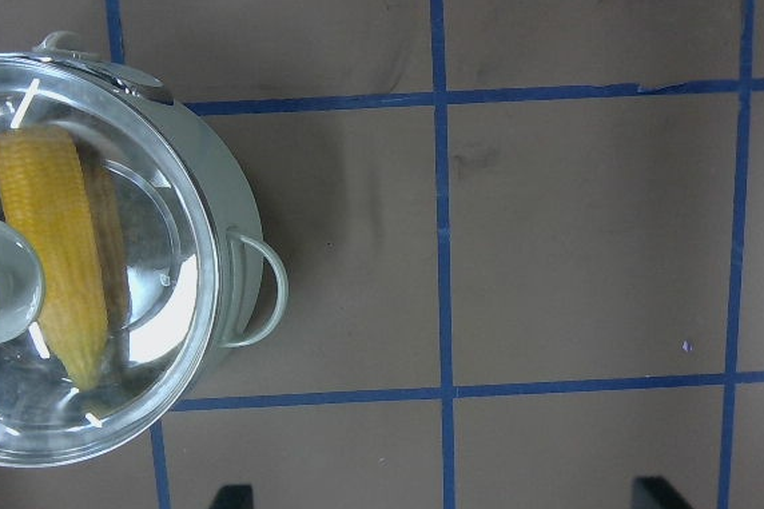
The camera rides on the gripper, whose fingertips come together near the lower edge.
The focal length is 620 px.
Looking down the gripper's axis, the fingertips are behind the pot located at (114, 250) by 26.8 cm.
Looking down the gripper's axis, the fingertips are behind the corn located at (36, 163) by 23.6 cm.
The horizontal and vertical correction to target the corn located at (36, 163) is 23.5 cm left and 10.0 cm up.
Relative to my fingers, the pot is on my left.
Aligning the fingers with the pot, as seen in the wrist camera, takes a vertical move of 4.3 cm up.
